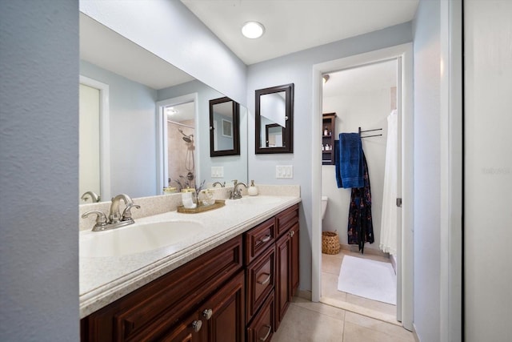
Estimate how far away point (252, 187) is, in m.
1.835
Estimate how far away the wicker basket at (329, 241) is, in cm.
261.9
